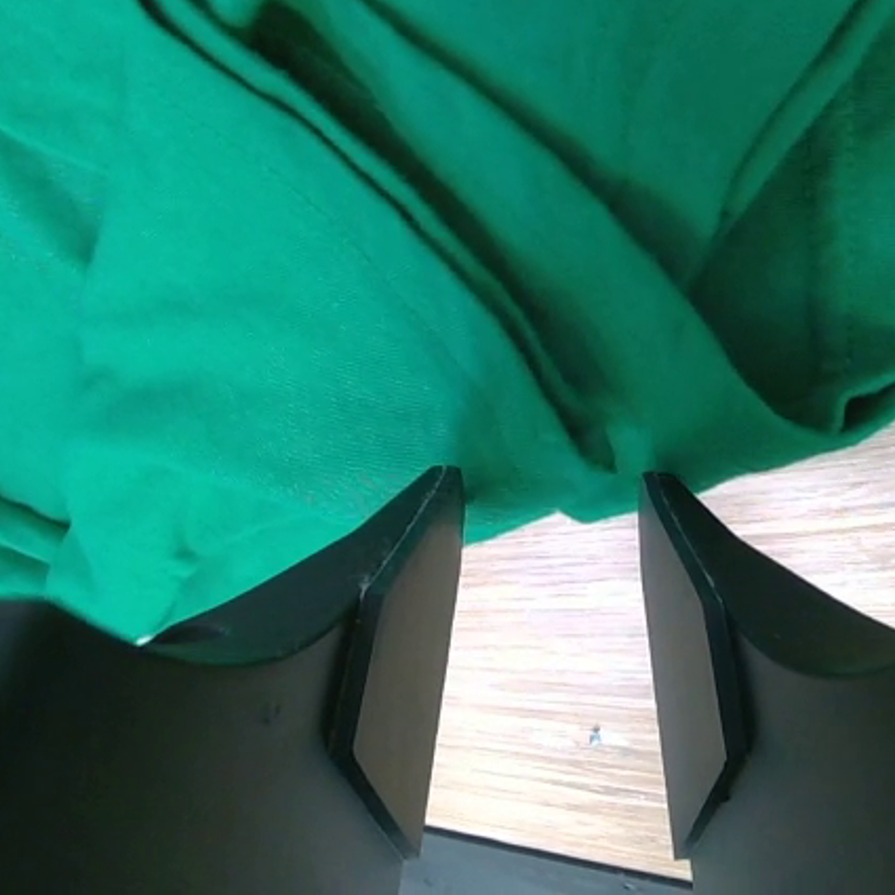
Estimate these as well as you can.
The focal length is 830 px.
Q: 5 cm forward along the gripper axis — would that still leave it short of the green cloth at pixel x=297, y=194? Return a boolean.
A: False
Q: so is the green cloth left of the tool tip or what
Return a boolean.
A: True
